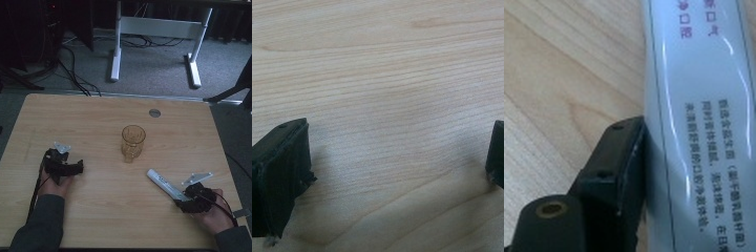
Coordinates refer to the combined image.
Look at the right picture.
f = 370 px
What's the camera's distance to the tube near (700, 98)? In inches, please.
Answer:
about 3.2 inches
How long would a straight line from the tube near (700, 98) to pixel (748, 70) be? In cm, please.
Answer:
about 1.3 centimetres
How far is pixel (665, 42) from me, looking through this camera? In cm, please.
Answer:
about 8.6 centimetres
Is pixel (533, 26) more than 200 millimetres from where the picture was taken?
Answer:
no
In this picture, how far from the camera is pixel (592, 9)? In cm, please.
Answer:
about 12.6 centimetres
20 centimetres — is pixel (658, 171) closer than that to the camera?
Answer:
yes
